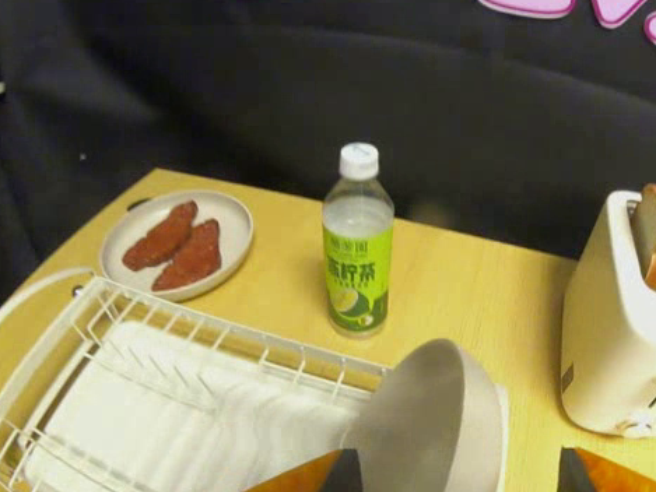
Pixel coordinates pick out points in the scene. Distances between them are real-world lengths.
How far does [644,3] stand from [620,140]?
0.21 metres

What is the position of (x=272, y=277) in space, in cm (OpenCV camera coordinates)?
(-6.5, 4.0, 52.3)

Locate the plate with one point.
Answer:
(421,482)

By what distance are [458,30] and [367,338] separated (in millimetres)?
413

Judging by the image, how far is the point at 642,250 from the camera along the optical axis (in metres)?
0.30

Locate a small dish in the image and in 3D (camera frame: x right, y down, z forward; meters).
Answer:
[181, 242], at (-0.184, -0.007, 0.549)

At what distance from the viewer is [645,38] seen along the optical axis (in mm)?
388

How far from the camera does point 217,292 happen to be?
50.9 cm

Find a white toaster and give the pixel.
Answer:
[642,336]

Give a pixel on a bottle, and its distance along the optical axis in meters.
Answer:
[358, 239], 0.361 meters

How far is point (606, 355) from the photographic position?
11.17 inches

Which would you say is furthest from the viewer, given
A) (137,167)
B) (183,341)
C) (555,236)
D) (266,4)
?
(137,167)

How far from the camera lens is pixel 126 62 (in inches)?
25.75

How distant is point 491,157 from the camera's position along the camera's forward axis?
563 mm

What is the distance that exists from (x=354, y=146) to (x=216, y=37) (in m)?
0.40

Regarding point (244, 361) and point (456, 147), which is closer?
point (244, 361)

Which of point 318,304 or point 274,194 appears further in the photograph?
point 274,194

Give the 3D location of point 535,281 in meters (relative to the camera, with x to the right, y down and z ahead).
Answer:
(0.241, 0.047, 0.497)

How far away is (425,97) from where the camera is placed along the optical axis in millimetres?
542

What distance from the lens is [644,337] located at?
0.25 m

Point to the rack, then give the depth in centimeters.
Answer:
[153, 407], 38.6 centimeters

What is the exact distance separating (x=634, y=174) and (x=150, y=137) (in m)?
0.77
